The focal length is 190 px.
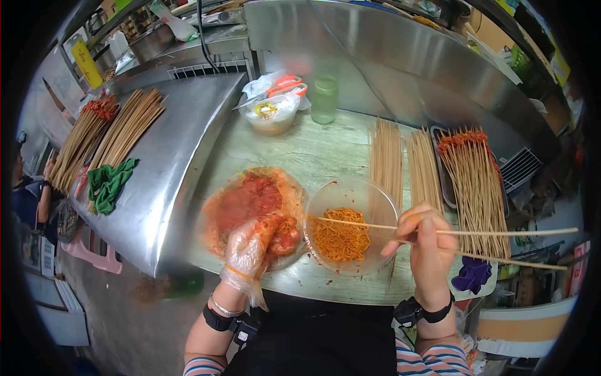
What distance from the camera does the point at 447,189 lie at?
474 mm

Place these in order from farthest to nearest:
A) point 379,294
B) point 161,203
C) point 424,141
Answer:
1. point 424,141
2. point 379,294
3. point 161,203

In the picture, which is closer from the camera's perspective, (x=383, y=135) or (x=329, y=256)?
(x=329, y=256)

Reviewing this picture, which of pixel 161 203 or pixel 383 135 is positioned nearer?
pixel 161 203

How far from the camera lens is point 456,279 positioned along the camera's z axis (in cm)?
34.5

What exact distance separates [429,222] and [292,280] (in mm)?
311

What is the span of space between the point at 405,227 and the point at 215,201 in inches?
14.11

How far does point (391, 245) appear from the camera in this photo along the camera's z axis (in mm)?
200

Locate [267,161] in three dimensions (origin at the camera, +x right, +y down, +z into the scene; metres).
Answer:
(-0.097, -0.074, 0.493)

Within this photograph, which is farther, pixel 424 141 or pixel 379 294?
pixel 424 141

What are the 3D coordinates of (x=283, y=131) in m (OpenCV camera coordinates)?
(-0.059, -0.163, 0.515)

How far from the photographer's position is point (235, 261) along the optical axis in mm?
235

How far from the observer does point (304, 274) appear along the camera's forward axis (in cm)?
38.6

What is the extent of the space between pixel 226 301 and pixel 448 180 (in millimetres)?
655

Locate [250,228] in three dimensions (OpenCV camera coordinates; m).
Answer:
(-0.076, 0.054, 0.261)

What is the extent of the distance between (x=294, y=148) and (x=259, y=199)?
18.8 centimetres

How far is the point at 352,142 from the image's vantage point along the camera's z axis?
1.722 feet

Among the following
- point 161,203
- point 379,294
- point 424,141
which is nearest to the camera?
point 161,203

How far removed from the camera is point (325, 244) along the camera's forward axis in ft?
1.219

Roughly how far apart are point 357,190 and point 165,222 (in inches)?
17.38

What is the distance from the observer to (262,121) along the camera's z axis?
47.5 centimetres

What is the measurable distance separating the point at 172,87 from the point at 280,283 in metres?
0.702

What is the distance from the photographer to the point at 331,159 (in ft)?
1.633
